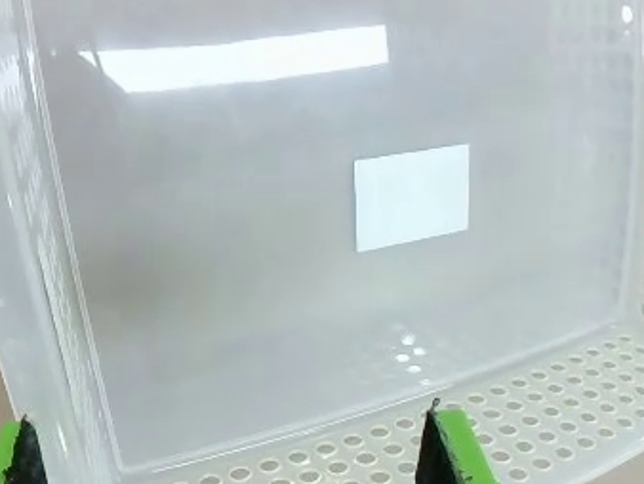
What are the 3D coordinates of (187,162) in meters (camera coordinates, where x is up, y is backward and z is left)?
(0.026, -0.224, 0.044)

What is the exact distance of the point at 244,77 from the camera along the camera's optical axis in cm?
22.3

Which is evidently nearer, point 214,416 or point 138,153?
point 138,153

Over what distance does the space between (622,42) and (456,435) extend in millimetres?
231

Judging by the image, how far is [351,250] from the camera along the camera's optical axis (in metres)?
0.261

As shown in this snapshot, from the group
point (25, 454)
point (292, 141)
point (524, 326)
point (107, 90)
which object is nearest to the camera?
point (25, 454)

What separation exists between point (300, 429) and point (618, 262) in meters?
0.179

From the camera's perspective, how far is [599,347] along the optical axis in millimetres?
323

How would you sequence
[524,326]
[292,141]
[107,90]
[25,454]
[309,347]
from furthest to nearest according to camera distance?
1. [524,326]
2. [309,347]
3. [292,141]
4. [107,90]
5. [25,454]

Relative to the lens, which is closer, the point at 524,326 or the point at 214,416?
the point at 214,416

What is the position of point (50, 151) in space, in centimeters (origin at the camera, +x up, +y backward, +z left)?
(2.9, -20.5, 8.5)

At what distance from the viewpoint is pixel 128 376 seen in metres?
0.240

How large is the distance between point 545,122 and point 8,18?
212 millimetres

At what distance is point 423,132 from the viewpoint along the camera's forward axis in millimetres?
258

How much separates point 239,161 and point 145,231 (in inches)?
1.56

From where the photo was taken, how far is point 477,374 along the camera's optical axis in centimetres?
30.9

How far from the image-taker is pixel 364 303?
27.1 cm

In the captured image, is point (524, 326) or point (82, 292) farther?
point (524, 326)

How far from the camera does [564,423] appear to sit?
27.7cm

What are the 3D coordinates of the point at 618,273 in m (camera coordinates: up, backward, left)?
(-0.015, -0.330, -0.151)

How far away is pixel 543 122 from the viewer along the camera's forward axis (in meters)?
0.280

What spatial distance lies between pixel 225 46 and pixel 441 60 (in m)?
0.083

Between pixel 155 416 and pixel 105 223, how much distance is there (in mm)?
79
